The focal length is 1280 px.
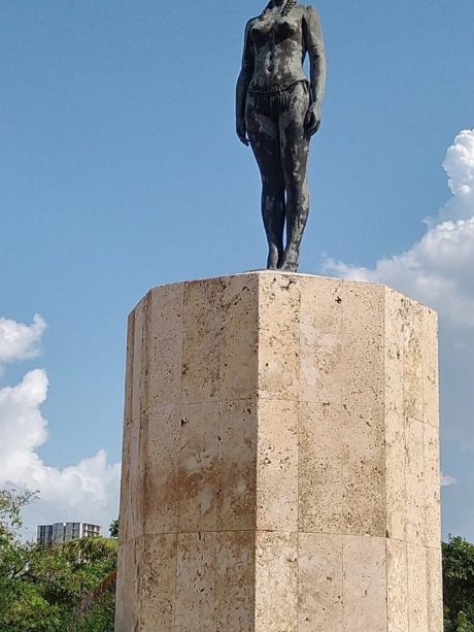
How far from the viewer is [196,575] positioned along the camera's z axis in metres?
11.6

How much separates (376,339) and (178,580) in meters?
2.89

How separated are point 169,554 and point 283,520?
1148 mm

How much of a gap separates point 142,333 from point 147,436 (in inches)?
43.7

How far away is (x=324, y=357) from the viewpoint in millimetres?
11981

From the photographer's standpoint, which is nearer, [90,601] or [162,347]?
[162,347]

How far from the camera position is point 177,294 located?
1242 cm

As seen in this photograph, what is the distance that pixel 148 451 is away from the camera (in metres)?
12.3

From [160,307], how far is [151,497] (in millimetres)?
1830

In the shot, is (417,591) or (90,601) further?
(90,601)

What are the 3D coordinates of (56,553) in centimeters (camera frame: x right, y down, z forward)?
(-573, 750, 4095)

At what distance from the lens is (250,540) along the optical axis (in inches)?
452

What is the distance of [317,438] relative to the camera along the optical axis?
11805mm

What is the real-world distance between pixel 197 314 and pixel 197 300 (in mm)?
144

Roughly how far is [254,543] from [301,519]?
19.2 inches

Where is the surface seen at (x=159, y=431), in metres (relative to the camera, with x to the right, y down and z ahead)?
(-0.74, 1.10, 12.25)

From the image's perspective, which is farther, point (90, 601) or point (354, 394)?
point (90, 601)

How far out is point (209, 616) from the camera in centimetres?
1146

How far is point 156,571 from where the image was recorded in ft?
39.0

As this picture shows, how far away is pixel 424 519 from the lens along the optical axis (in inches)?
491

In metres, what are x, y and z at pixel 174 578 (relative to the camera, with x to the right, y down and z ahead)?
(-0.57, 2.38, 11.74)
